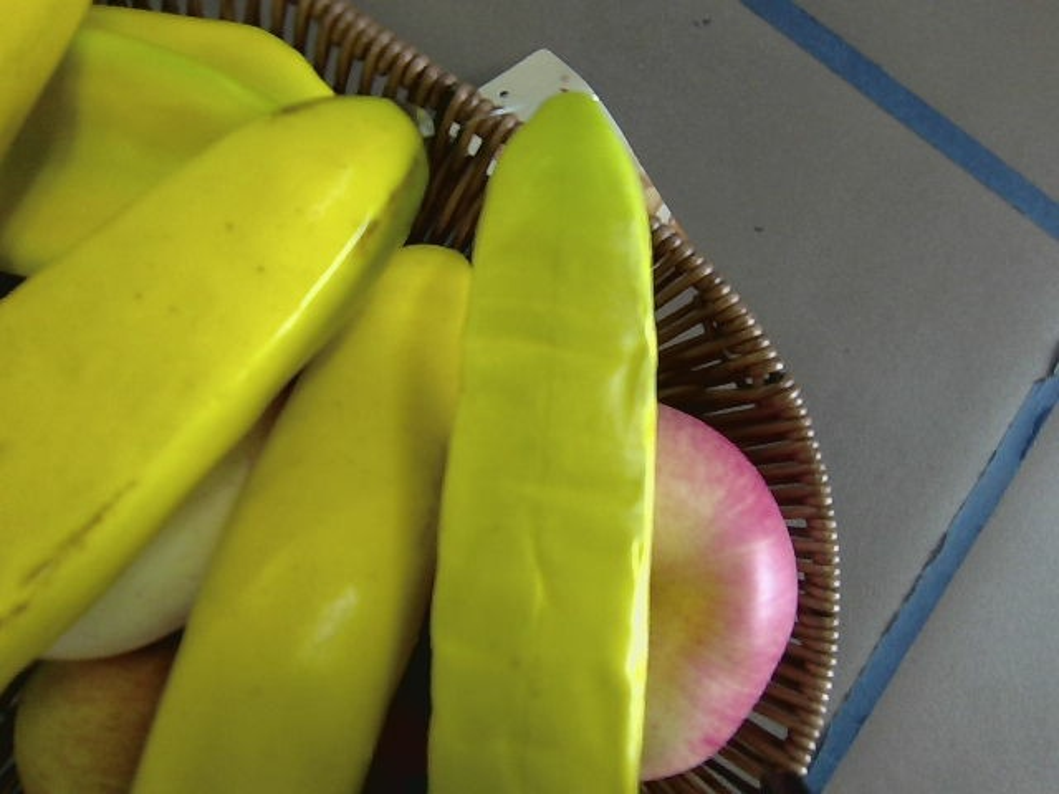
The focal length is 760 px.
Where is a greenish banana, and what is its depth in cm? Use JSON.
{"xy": [548, 480], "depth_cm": 11.7}
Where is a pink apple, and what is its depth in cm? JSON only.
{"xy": [713, 596], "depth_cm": 14.7}
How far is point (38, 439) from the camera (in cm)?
11.0
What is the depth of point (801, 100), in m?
0.236
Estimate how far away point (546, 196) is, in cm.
13.2
